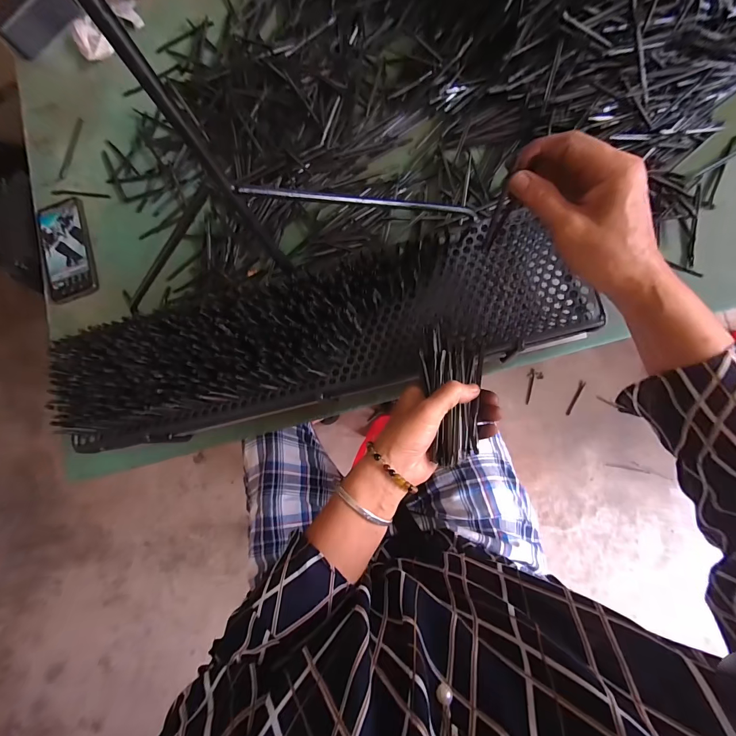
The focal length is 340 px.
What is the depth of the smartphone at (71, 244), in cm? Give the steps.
Opposite edges: (57, 202), (76, 298)
Actual size across the line of sight ≈ 15.2 cm
Size in pixels = sqrt((76 - 57)^2 + (298 - 202)^2) = 98 px
Distance = focal length * actual size / size in pixels = 340 * 15.2 / 98 = 52.7 cm
